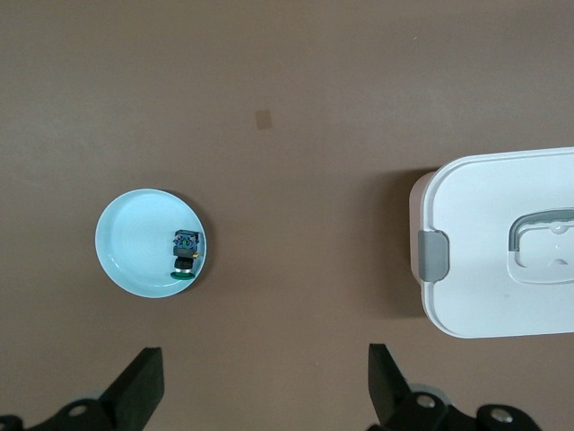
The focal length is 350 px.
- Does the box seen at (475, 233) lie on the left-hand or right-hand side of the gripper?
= right
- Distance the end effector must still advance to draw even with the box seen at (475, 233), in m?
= 0.26
